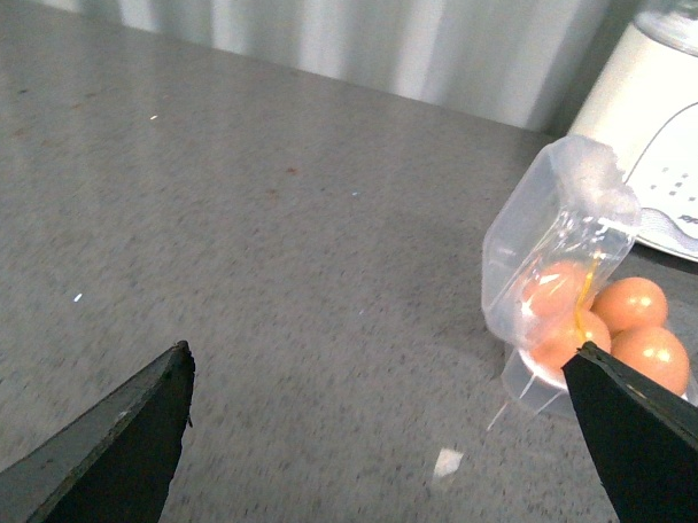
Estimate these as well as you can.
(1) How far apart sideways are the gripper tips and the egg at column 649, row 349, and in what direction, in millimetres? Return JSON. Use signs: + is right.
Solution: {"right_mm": 161}
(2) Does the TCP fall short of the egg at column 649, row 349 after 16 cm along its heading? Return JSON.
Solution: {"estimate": false}
